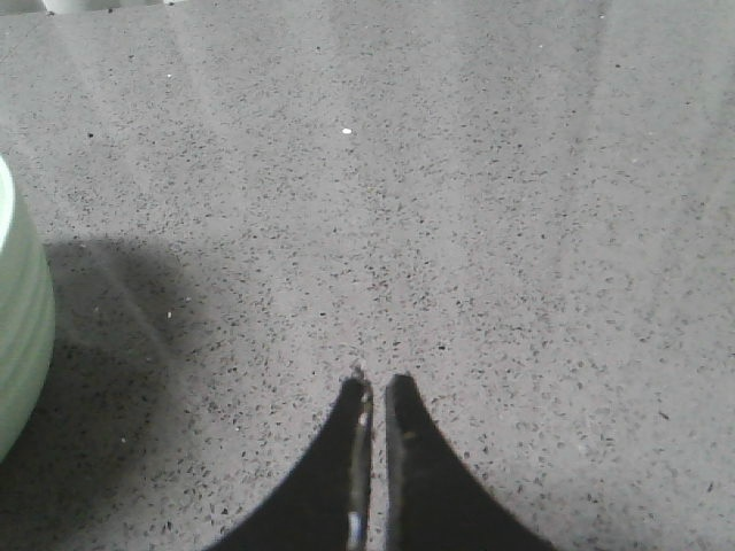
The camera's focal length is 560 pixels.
Operator: If I'm looking through this camera, how far away is the surface at 94,423?
A. 244mm B. 174mm C. 481mm D. 343mm
Robot: A. 244mm
Operator: How far is the surface at 80,260 from me, looking through this camera?
A. 318mm B. 720mm C. 479mm D. 212mm
Robot: A. 318mm
Operator: Which of these two is further from the camera: the surface at 555,432, the surface at 231,86?
A. the surface at 231,86 B. the surface at 555,432
Robot: A. the surface at 231,86
Operator: Compared to the surface at 335,380, how much farther from the lens is the surface at 208,266?
A. 109mm B. 203mm C. 31mm D. 58mm
Robot: D. 58mm
Operator: Can you estimate how far the surface at 94,423 is from the surface at 555,432?
A. 104mm B. 192mm C. 353mm
Robot: B. 192mm
Operator: What distance separates the surface at 335,380 from the surface at 231,86?
A. 549mm B. 1070mm C. 281mm D. 144mm
Robot: C. 281mm
Operator: Looking at this photo, what's the depth of the surface at 679,218?
A. 285mm B. 145mm C. 1109mm D. 562mm
Robot: A. 285mm
Operator: Please determine how far apart the surface at 80,260 and the surface at 208,266 are.
A. 77mm B. 178mm C. 51mm D. 117mm
Robot: A. 77mm
